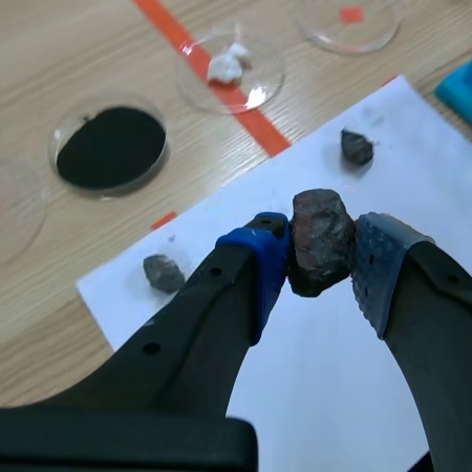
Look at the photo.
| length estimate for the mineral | 1.5 inches |
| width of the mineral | 0.9 inches |
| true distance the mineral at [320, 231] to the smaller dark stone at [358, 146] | 6.5 inches |
